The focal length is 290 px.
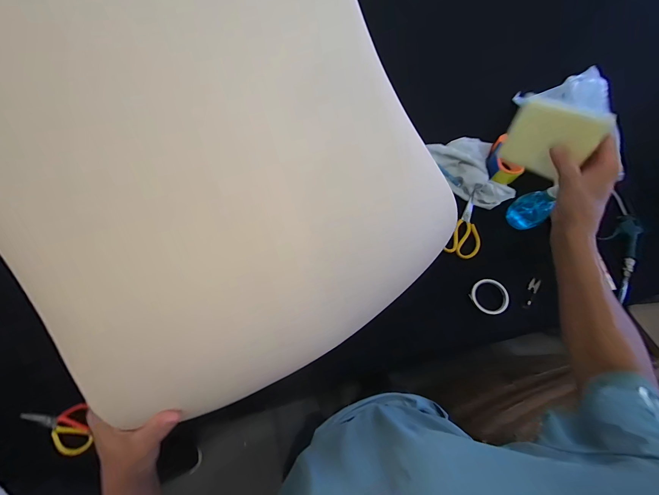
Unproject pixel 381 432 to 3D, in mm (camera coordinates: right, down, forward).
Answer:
(68, 240, 377)

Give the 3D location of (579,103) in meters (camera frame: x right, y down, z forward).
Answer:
(0.709, -0.408, 0.823)

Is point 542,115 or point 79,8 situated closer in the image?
point 79,8

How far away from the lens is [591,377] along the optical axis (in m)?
0.374

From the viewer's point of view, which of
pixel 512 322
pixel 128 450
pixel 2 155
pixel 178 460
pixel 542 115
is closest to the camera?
pixel 2 155

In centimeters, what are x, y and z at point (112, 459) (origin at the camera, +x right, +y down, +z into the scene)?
(-22.8, 22.3, 30.6)

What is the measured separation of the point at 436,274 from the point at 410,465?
0.582 meters

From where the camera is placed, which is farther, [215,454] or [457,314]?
[215,454]

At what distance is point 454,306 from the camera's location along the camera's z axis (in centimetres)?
78.1

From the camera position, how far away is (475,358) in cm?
75.6

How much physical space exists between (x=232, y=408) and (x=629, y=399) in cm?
138.1

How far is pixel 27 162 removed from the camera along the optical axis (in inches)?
10.62

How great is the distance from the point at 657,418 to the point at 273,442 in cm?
137.6

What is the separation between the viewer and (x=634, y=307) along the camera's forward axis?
4.208 feet

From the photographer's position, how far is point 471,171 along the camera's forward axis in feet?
2.866

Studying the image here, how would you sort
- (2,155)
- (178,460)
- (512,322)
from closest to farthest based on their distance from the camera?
(2,155) → (512,322) → (178,460)

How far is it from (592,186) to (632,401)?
265mm

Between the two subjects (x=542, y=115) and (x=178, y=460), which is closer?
(x=542, y=115)

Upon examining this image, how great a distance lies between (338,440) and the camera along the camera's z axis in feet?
1.394

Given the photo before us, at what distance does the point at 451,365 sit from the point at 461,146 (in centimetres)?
63.8

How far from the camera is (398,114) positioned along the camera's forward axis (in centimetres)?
37.3

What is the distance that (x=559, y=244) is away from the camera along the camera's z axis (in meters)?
0.438

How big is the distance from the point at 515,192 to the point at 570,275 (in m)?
0.507
